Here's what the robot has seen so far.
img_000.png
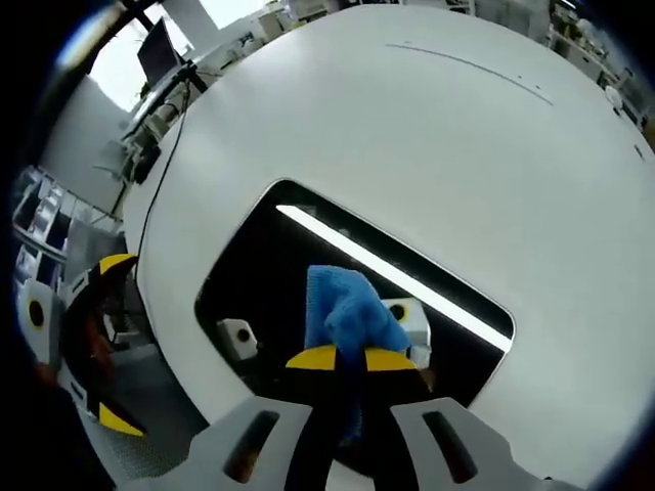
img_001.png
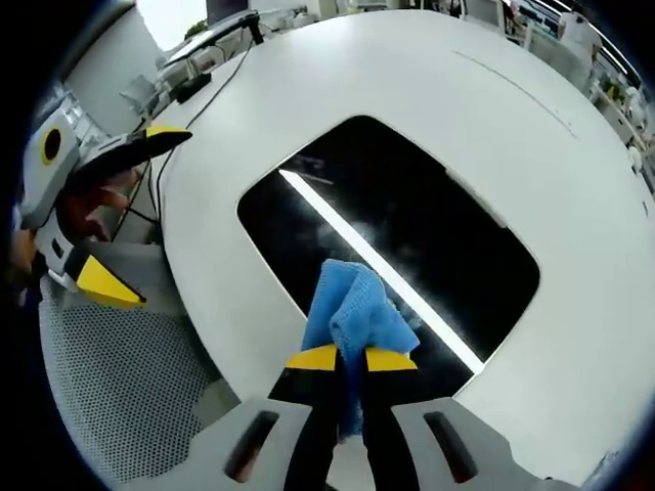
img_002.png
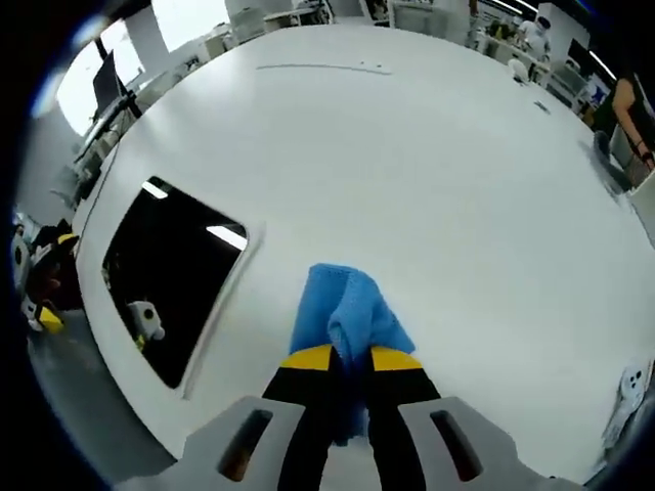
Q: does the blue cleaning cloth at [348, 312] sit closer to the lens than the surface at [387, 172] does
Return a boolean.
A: true
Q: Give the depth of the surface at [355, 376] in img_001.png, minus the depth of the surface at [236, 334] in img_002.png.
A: -4.0 cm
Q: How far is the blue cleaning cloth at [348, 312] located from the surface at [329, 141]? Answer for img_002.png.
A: about 16.6 cm
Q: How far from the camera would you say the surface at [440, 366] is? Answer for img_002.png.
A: about 11.9 cm
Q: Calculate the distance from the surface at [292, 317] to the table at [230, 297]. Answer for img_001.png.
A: about 5.6 cm
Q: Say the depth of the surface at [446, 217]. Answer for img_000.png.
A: about 14.3 cm
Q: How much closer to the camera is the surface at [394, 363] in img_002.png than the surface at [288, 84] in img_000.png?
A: 17.1 cm
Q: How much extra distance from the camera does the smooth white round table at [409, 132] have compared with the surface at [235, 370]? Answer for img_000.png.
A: about 2.8 cm
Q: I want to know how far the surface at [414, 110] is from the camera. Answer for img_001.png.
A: about 18.9 cm
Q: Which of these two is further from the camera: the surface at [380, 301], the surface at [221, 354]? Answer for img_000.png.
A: the surface at [221, 354]
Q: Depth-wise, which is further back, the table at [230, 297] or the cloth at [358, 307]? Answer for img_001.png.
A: the table
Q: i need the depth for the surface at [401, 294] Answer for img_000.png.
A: about 13.2 cm
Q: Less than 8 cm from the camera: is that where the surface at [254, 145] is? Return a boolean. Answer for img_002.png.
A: false
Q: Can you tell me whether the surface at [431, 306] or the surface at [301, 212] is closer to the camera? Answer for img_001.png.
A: the surface at [431, 306]
